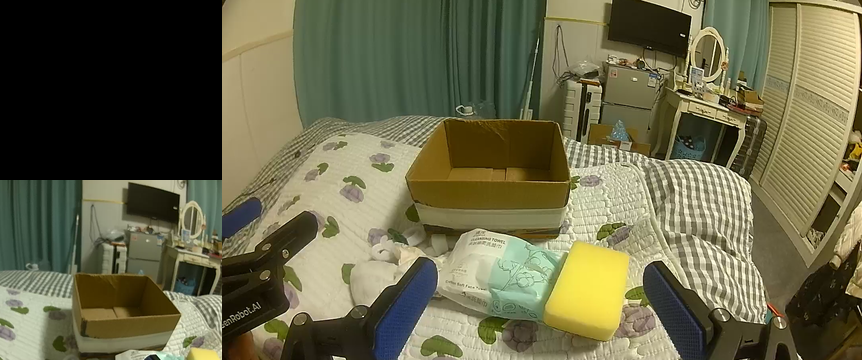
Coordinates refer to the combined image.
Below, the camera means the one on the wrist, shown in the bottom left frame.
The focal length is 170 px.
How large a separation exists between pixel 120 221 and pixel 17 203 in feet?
4.36

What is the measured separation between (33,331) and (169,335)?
314 millimetres

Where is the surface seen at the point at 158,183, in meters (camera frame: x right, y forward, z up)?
(0.685, 2.079, 1.167)

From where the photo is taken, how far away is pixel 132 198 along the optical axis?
2.06 m

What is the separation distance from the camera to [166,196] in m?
2.10

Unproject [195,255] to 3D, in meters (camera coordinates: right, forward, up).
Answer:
(1.044, 1.959, 0.224)

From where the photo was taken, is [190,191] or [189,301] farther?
[190,191]

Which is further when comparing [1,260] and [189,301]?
[1,260]

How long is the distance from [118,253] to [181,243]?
0.89m

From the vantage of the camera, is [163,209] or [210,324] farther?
[163,209]

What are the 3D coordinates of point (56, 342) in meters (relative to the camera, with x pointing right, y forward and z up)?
(-0.119, 0.355, -0.162)

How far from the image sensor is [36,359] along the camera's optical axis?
0.918 feet

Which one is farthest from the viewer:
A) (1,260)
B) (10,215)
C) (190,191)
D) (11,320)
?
(190,191)

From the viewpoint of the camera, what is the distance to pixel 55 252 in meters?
2.23

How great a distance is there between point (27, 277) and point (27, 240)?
1765 millimetres

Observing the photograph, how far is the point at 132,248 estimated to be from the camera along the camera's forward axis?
1.91 meters

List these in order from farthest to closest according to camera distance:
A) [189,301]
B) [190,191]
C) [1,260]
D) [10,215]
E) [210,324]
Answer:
[190,191] → [10,215] → [1,260] → [189,301] → [210,324]

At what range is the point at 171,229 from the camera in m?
2.27

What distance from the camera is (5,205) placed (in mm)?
1744

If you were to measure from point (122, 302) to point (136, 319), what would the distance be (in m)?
0.20

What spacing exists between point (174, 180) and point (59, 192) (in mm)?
1559

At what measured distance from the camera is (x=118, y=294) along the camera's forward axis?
0.49 meters

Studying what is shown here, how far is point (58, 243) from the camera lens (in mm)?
2215
